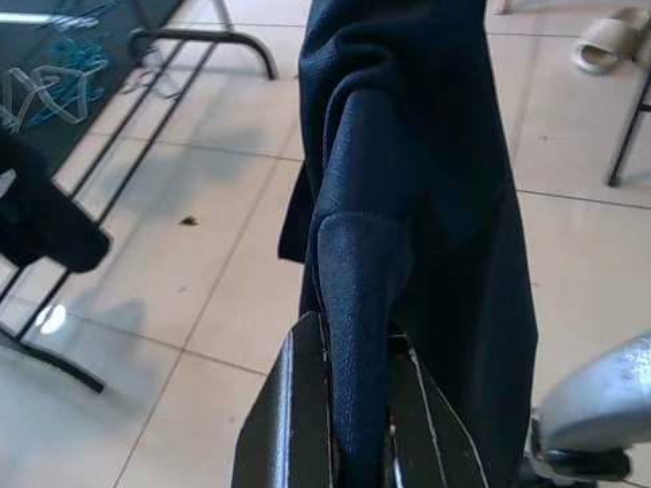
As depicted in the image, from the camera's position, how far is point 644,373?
0.449 metres

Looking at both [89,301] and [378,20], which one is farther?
[89,301]

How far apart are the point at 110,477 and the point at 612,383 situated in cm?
86.7

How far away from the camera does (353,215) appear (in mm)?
96

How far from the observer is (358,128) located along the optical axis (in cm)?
10.7

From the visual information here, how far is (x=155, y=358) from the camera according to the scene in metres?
1.099

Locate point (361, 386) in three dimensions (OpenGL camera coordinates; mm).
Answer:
(5, -19, -73)

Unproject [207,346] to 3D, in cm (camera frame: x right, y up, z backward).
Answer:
(-24.0, -20.7, -110.0)

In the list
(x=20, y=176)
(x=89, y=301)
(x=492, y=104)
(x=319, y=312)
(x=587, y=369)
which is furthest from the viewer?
(x=89, y=301)

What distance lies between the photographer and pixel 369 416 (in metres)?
0.072

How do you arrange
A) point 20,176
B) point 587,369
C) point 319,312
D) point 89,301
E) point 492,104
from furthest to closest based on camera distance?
point 89,301, point 20,176, point 587,369, point 492,104, point 319,312

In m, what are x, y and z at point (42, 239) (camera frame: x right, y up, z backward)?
(-0.485, 0.007, -0.915)

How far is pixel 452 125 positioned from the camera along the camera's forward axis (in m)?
0.125

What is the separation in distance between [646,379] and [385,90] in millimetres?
437

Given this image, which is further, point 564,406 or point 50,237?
point 50,237

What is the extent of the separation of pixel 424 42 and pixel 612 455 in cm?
57.2

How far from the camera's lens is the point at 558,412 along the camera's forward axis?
562mm

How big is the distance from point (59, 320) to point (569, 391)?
3.406ft

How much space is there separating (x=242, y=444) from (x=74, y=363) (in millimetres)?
1183

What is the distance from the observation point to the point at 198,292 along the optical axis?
46.25 inches

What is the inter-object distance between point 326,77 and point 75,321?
3.938 feet

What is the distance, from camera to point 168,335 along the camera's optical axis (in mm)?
1124

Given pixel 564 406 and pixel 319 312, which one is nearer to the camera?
pixel 319 312
